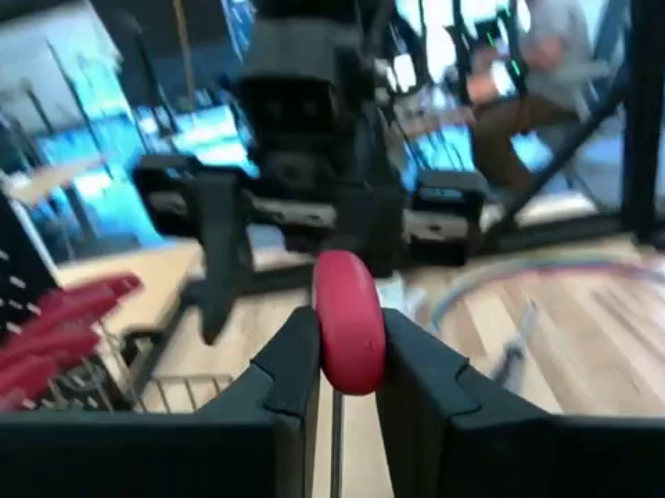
[INFO] the red tool handle at x=348, y=321 depth: 9 centimetres
[INFO] the spot at x=227, y=404 depth: 6 centimetres
[INFO] the spot at x=301, y=299 depth: 73 centimetres
[INFO] the spot at x=35, y=352 depth: 27 centimetres
[INFO] the spot at x=358, y=466 depth: 44 centimetres
[INFO] the spot at x=22, y=62 depth: 372 centimetres
